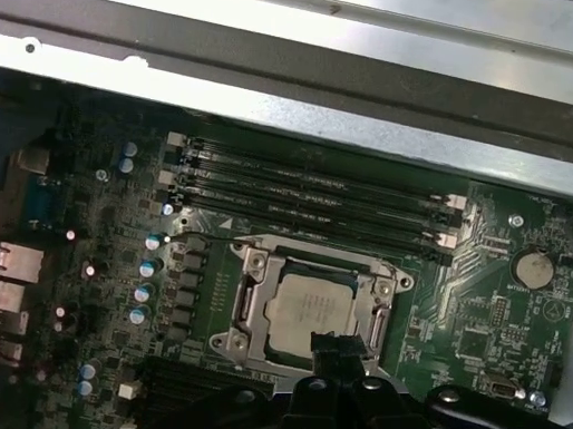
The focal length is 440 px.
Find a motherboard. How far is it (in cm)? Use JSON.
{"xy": [207, 241], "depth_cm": 24.8}
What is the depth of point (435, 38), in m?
0.269
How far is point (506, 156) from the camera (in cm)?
9.5
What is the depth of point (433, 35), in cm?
26.9
